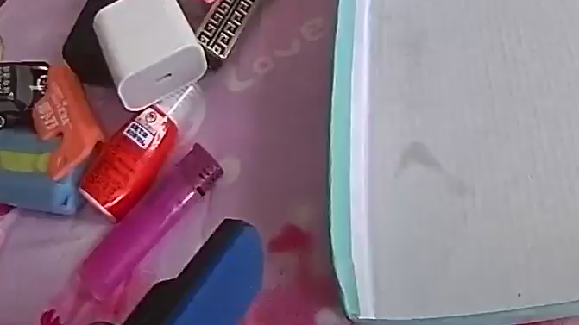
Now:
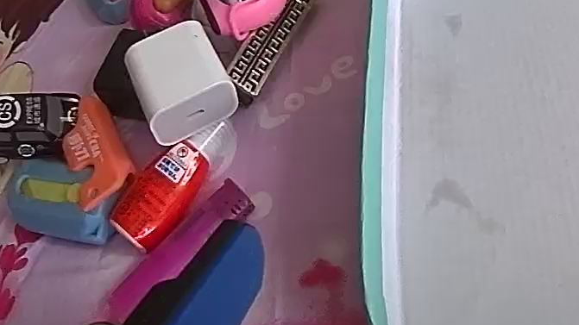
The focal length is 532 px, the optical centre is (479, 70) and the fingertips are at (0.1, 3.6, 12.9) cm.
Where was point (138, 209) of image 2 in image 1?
[107, 176]
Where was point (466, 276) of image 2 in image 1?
[436, 240]
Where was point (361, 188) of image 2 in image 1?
[329, 152]
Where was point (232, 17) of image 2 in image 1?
out of view
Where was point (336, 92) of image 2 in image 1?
[305, 55]
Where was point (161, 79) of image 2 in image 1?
[130, 44]
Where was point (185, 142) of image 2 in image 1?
[153, 107]
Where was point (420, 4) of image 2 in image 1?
out of view
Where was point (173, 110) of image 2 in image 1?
[141, 75]
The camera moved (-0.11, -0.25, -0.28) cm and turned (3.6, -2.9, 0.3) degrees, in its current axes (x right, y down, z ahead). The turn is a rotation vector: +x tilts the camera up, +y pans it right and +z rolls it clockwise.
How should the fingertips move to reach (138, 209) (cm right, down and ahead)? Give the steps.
Match in image 1: (107, 176)
Lens distortion: too large to triangulate
Estimated depth ≈ 18.5 cm
Right of the camera ≈ -14.3 cm
Down from the camera ≈ 5.8 cm
Offset = (right, down, depth) - fingertips = (-14.3, 5.8, 18.5) - (0.1, 3.6, 12.9) = (-14.4, 2.2, 5.6) cm
Between the fingers? no
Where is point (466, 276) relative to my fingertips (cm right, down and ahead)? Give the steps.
Match in image 1: (436, 240)
Lens distortion: small
Corrected for the turn = (436, 240) rotated by (-3.6, 2.9, -0.3) degrees = (463, 277)
Disparity in x = 463 - 466 = -3 px, too small to triangulate
Estimated depth ≈ 18.5 cm
Right of the camera ≈ -0.5 cm
Down from the camera ≈ 7.6 cm
Offset = (right, down, depth) - fingertips = (-0.5, 7.6, 18.5) - (0.1, 3.6, 12.9) = (-0.6, 4.0, 5.6) cm
Between the fingers? no
